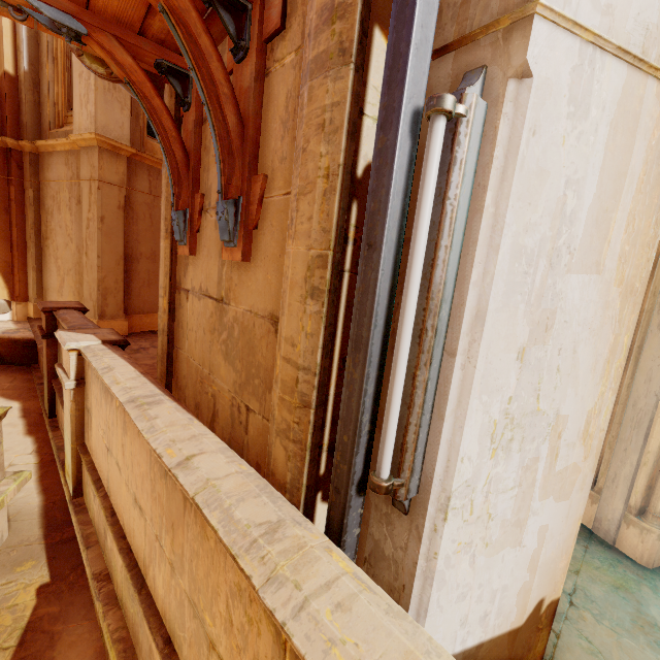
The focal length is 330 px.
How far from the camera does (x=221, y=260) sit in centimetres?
246

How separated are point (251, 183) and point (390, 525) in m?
2.03

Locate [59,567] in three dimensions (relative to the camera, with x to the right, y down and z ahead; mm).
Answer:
(-3187, 2798, 3885)

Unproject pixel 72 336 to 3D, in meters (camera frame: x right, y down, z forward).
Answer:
(-2.82, 0.07, 3.62)

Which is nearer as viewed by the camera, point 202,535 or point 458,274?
point 458,274

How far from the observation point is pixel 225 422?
2463 millimetres

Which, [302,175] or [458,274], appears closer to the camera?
[458,274]

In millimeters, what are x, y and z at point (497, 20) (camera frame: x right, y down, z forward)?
(589, -1089, 1159)

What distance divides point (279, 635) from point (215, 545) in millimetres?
480

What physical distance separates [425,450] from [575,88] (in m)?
1.51

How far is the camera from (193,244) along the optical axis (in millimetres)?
2834

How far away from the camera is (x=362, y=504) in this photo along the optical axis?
147 cm

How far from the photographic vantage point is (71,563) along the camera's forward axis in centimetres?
395

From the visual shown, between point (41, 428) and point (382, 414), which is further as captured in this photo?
point (41, 428)

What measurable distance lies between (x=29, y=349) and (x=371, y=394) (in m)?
9.40

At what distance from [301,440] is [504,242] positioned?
1200 millimetres

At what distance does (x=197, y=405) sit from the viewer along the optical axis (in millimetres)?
2930

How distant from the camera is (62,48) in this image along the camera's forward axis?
27.0 feet

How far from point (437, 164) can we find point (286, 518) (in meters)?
1.51

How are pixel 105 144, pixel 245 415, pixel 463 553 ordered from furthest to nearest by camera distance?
1. pixel 105 144
2. pixel 245 415
3. pixel 463 553

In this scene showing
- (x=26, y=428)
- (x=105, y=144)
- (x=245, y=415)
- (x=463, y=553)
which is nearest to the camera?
(x=463, y=553)

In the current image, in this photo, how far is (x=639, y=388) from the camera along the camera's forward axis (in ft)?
9.77

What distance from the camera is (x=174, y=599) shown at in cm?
184
